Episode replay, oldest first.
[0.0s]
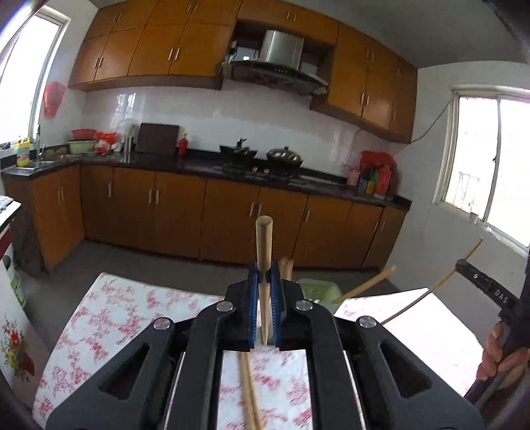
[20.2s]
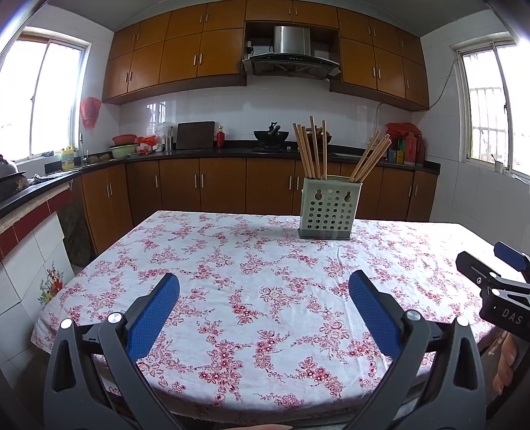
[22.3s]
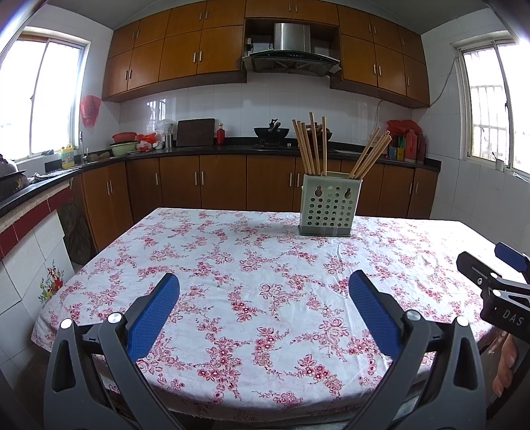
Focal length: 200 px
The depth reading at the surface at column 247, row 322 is 0.23 m.
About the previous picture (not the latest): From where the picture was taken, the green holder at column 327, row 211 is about 0.45 m away.
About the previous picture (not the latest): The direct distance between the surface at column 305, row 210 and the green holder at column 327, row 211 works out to 0.05 m.
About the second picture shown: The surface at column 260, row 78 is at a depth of 1.81 m.
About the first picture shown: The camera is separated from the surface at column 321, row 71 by 1.59 m.
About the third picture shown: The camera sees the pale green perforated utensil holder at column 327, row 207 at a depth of 0.45 m.
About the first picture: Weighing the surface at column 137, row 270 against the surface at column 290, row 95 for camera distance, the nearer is the surface at column 137, row 270.
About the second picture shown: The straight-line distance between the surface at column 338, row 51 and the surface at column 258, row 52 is 0.83 m.
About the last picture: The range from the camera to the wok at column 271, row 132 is 1.61 m.
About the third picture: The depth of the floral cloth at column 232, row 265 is 0.35 m.
